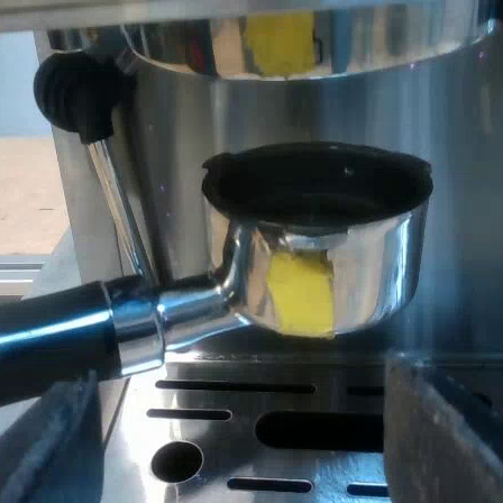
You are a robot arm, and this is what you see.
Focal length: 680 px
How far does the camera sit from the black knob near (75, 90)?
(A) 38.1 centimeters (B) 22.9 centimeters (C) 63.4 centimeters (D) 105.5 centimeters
B
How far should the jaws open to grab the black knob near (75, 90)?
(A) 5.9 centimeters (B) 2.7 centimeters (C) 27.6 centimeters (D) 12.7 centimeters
B
